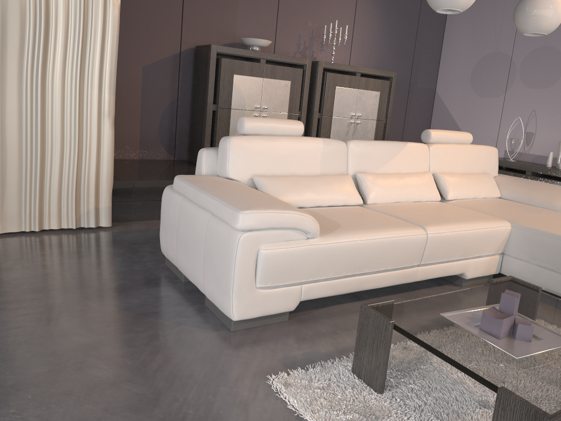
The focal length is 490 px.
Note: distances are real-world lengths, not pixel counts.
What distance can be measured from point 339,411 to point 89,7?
267cm

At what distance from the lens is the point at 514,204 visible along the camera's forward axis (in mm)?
3353

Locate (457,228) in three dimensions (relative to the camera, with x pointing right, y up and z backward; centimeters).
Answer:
(95, -23, -260)

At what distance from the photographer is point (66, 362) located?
1.70 meters

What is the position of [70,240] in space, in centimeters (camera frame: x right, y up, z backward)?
(-129, -33, -298)

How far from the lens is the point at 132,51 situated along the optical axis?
425 centimetres

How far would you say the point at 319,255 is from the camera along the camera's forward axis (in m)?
2.12

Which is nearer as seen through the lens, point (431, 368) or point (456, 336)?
point (456, 336)

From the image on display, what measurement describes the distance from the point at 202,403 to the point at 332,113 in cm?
383

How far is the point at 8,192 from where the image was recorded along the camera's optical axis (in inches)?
115

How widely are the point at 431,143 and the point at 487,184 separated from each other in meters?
0.52

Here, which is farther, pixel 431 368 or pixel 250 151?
pixel 250 151

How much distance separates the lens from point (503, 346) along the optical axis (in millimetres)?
1507

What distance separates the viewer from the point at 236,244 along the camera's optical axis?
193 centimetres

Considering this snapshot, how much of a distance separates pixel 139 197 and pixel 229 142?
1240 mm

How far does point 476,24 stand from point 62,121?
4876 mm

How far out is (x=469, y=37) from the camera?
588 centimetres

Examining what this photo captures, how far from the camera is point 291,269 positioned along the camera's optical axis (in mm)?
2059

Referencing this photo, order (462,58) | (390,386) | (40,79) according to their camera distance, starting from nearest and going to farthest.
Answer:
(390,386)
(40,79)
(462,58)

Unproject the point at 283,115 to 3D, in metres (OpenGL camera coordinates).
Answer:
(0.03, 0.69, -4.70)

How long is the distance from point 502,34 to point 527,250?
3.61 meters

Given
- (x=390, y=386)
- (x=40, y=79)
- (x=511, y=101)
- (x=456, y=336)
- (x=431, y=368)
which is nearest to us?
(x=456, y=336)

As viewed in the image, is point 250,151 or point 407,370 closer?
point 407,370
